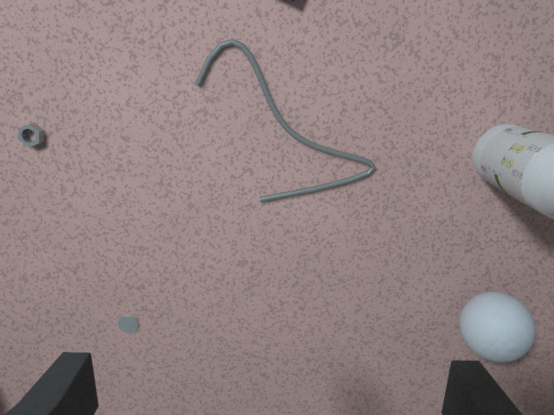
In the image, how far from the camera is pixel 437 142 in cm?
34.3

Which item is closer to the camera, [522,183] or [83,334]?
[522,183]

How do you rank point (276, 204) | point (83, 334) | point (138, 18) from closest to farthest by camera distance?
point (138, 18) < point (276, 204) < point (83, 334)

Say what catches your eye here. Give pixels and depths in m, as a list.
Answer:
- ball (497, 327): 0.337 m
- coin (128, 323): 0.397 m
- nut (26, 137): 0.343 m
- bottle (518, 164): 0.280 m

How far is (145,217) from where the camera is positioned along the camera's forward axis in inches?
14.43

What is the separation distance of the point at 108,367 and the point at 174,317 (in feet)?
0.29

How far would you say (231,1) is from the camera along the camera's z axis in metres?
0.31

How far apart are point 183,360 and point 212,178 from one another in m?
0.18

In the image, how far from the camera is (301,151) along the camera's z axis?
0.35m

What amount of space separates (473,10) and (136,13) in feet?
0.80

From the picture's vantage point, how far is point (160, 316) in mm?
397

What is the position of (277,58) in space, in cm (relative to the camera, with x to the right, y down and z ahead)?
(0.0, -11.1, 32.5)

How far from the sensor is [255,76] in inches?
12.97

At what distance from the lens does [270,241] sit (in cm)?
37.2

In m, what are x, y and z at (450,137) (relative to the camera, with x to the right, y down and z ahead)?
(0.136, -0.055, 0.342)

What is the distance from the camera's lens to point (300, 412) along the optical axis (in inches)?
16.88

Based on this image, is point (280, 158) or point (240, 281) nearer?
point (280, 158)

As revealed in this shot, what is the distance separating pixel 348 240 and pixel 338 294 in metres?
0.05
